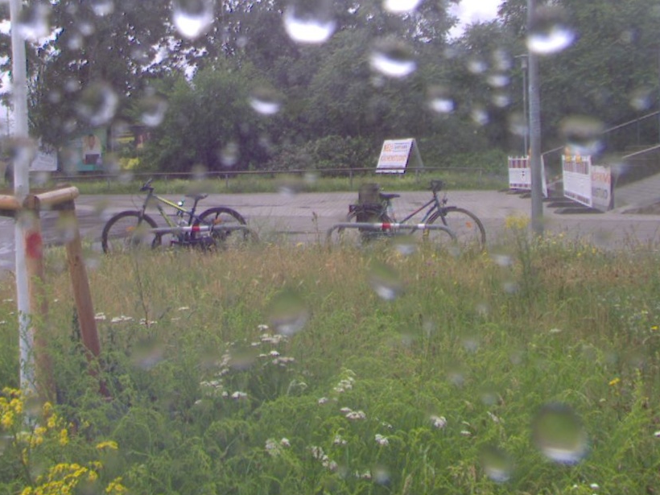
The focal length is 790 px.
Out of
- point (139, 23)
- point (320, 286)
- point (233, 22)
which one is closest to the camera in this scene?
point (320, 286)

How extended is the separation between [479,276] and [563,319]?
3.99 feet

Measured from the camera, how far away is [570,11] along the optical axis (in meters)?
42.7

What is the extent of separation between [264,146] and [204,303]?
37.4 m

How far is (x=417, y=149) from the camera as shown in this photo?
115 feet

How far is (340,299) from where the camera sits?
21.2ft

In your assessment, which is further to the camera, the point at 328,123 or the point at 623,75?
the point at 328,123

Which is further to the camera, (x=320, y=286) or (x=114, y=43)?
(x=114, y=43)

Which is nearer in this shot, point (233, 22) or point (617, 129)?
point (617, 129)

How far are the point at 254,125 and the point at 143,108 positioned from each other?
6.75 meters

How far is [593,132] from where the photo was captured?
43.3m

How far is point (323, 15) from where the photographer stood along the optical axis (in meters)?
50.0

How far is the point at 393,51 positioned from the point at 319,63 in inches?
181

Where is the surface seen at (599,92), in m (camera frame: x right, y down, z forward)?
(12.56, -7.06, 38.68)

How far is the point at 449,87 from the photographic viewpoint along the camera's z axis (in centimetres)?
4186

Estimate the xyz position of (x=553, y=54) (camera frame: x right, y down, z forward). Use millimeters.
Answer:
(10984, -9265, 40291)

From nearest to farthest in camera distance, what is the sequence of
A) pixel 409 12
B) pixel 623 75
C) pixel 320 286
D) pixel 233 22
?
pixel 320 286 → pixel 623 75 → pixel 409 12 → pixel 233 22

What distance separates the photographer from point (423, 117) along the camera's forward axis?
42.0m

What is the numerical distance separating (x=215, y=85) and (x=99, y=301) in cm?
3526

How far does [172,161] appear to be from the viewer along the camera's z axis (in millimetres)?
40532

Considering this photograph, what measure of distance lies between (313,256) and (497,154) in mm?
33205

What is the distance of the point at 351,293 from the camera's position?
6607 millimetres

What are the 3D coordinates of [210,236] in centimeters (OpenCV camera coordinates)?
(-134, -12, 876)
